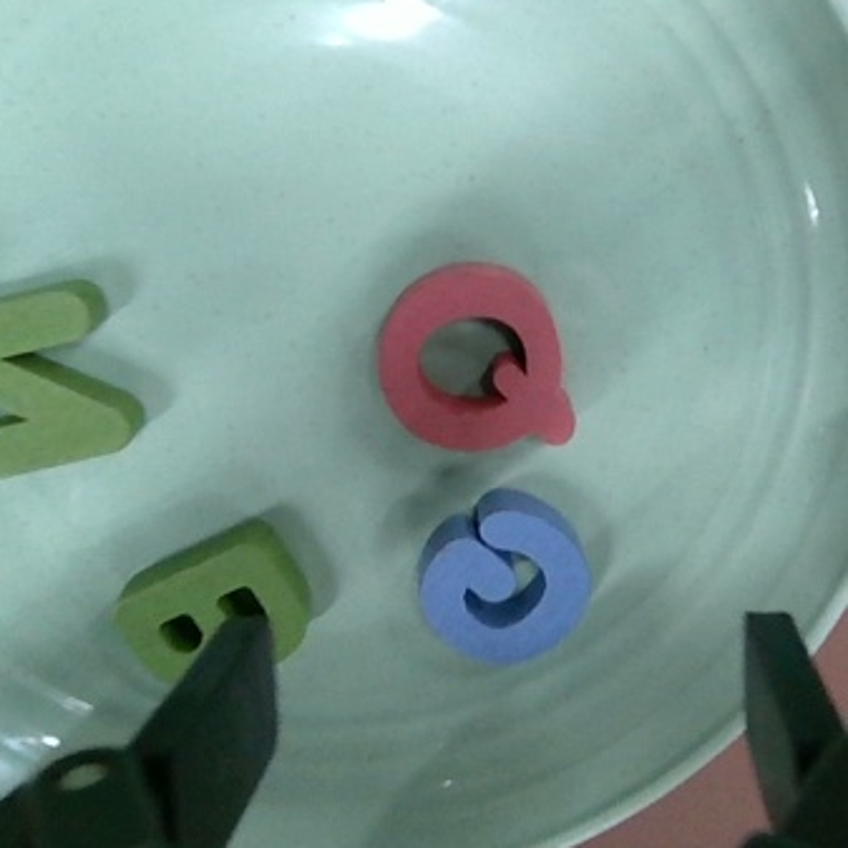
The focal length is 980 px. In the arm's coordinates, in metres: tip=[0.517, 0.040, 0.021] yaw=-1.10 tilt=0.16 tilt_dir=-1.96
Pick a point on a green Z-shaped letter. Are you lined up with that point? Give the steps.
Green Z-shaped letter: pixel (54, 418)
Where the gripper would land: (502, 585)
Gap right in the image ≈ -0.074 m
Gap up in the image ≈ 0.037 m
Image right, in the arm's axes = (cos(yaw), sin(yaw)) = (cos(-1.10), sin(-1.10)) = (0.454, -0.891)
Image up, in the arm's axes = (-sin(yaw), cos(yaw)) = (0.891, 0.454)
Move = gap right × image right + gap up × image up = -0.074 × (0.454, -0.891) + 0.037 × (0.891, 0.454) = (-0.001, 0.083) m
Target = tip + move = (0.517, 0.040) + (-0.001, 0.083) = (0.516, 0.123) m
Distance to move = √((-0.001)² + 0.083²) = 0.083 m
Lined up (within 0.02 m)? 0.083 ≥ 0.02, so no
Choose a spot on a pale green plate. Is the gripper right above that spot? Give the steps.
Pale green plate: pixel (245, 8)
Where the gripper would land: (502, 585)
Gap right in the image ≈ -0.039 m
Gap up in the image ≈ 0.104 m
Image right, in the arm's axes = (cos(yaw), sin(yaw)) = (cos(-1.10), sin(-1.10)) = (0.454, -0.891)
Image up, in the arm's axes = (-sin(yaw), cos(yaw)) = (0.891, 0.454)
Move = gap right × image right + gap up × image up = -0.039 × (0.454, -0.891) + 0.104 × (0.891, 0.454) = (0.075, 0.082) m
Target = tip + move = (0.517, 0.040) + (0.075, 0.082) = (0.592, 0.122) m
Distance to move = √(0.075² + 0.082²) = 0.111 m
Lined up (within 0.02 m)? 0.111 ≥ 0.02, so no
